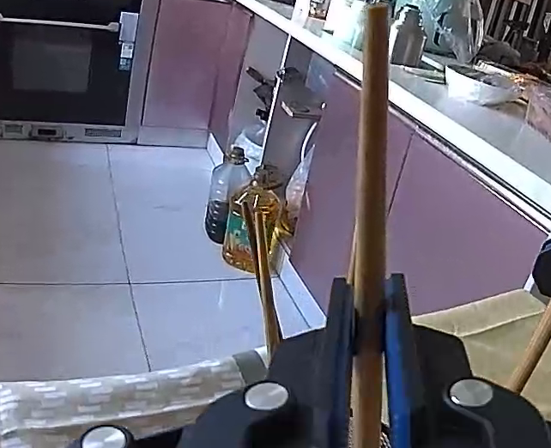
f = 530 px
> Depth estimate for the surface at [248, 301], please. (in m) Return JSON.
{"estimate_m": 1.673}
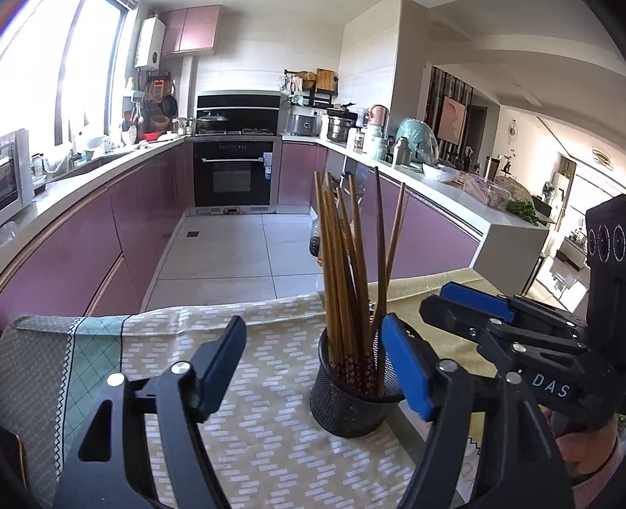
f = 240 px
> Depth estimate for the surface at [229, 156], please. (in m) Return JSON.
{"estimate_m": 2.009}
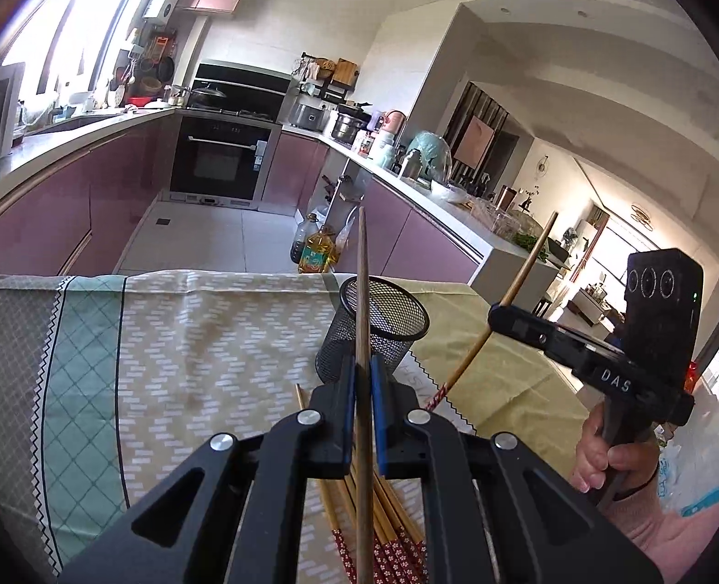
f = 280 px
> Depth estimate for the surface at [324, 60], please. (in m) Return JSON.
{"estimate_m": 2.003}
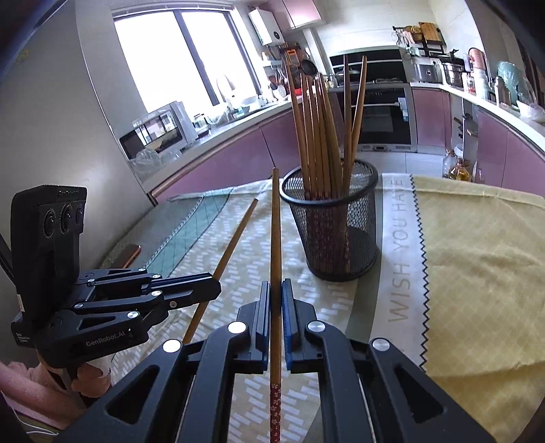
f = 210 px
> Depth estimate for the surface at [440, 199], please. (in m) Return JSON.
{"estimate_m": 0.223}
